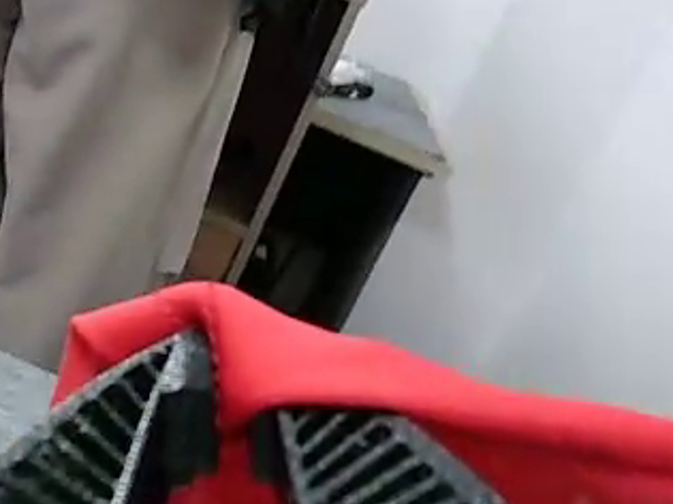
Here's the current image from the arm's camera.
What is the depth value of the surface at (550, 56)?
a. 231.7 centimetres
b. 123.1 centimetres
b

Along the viewing direction, how far away is the surface at (377, 22)?
a. 248.0 centimetres
b. 130.8 centimetres
b

How far is the surface at (312, 16) from me, looking through this camera?
a. 35.1 centimetres
b. 57.0 centimetres
c. 92.7 centimetres
d. 21.6 centimetres
c

please estimate depth for the surface at (110, 282)
a. 126.4 centimetres
b. 74.0 centimetres
c. 43.3 centimetres
b

